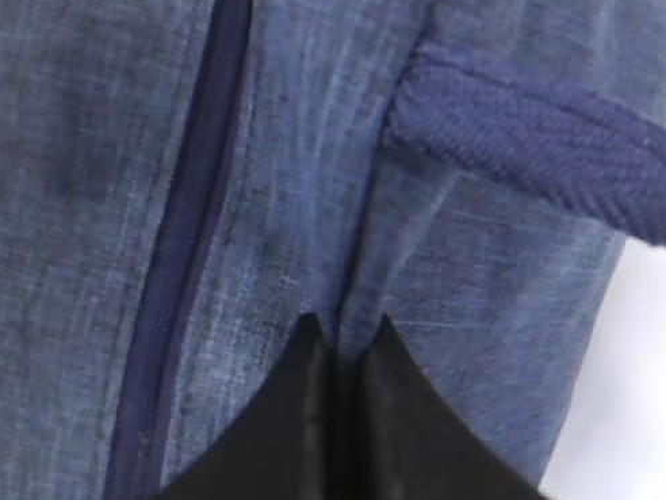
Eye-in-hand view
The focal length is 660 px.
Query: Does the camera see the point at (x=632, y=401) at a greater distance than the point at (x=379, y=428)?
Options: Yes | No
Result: Yes
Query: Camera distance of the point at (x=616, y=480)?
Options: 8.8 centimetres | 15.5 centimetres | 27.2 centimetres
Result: 27.2 centimetres
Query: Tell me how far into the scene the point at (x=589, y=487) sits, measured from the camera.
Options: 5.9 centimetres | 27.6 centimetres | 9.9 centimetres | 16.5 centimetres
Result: 27.6 centimetres
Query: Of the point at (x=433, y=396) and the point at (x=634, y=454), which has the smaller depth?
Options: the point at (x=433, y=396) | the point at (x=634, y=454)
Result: the point at (x=433, y=396)
